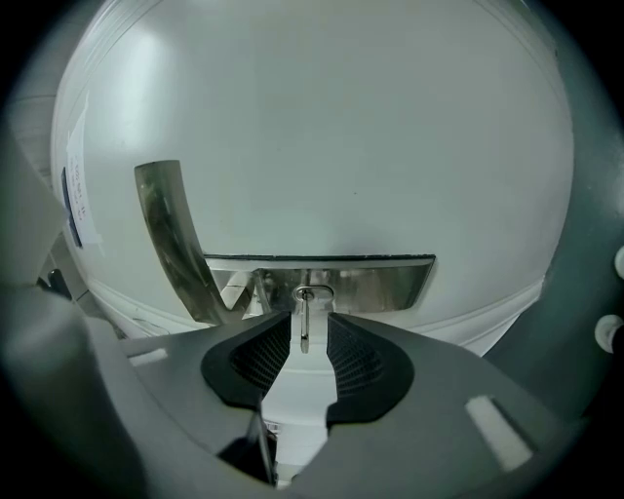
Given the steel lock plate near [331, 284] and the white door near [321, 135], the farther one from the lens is the steel lock plate.
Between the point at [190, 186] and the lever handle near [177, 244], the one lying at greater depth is the point at [190, 186].
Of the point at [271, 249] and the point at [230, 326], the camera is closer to the point at [230, 326].
